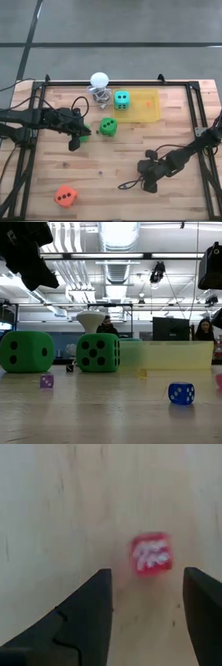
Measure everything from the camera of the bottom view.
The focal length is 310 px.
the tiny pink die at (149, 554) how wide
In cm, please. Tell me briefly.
1.6 cm, roughly.
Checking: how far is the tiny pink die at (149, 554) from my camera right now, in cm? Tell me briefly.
About 12.3 cm from the camera.
